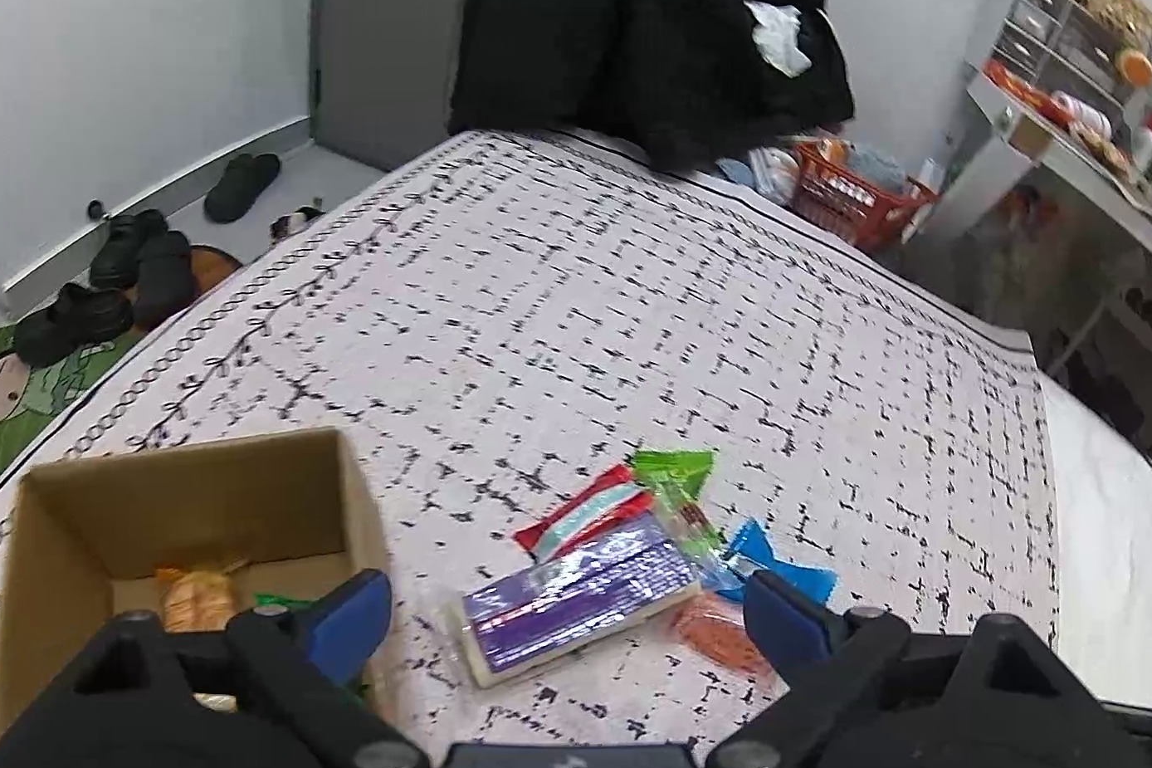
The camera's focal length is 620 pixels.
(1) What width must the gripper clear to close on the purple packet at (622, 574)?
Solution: The purple packet at (622, 574) measures 0.041 meters across.
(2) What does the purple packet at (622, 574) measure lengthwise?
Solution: Taking its longest dimension, the purple packet at (622, 574) measures about 0.109 meters.
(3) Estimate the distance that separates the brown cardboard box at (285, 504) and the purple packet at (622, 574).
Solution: In the real scene, the brown cardboard box at (285, 504) and the purple packet at (622, 574) are separated by 0.153 meters, point to point.
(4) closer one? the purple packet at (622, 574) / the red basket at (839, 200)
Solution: Looking at the purple packet at (622, 574) and the red basket at (839, 200), the camera sits closer to the purple packet.
